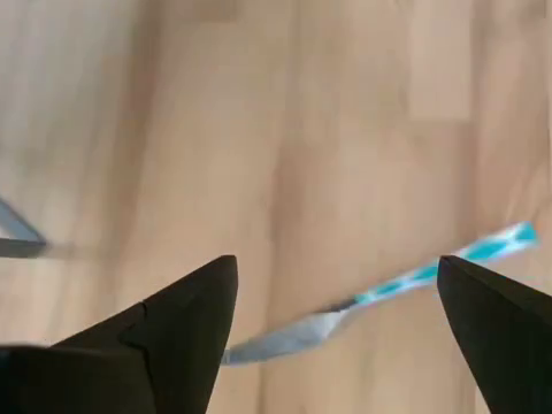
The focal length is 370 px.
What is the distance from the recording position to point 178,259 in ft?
0.92

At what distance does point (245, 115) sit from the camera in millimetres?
287

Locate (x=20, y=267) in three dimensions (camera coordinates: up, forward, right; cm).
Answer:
(-4.8, 31.3, -20.4)

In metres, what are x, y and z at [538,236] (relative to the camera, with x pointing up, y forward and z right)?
(-0.019, 0.223, 0.168)

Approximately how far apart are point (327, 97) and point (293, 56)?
0.142ft

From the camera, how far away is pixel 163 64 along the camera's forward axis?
313 mm

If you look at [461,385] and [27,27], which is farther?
[27,27]

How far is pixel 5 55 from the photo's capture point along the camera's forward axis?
356 mm

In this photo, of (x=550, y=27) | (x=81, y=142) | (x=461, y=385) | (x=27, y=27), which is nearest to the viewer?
(x=461, y=385)

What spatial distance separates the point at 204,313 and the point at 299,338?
18.1 cm

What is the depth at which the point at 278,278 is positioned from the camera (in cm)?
25.9

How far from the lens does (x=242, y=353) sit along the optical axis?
256mm

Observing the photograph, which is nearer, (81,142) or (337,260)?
(337,260)

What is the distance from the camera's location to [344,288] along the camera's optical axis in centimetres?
24.7

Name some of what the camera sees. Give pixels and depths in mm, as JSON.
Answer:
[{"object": "silver-and-teal knife", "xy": [398, 285], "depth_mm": 235}]

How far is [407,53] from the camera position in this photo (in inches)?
10.43

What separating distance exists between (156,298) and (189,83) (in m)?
0.26

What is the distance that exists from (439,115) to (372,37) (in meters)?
0.08
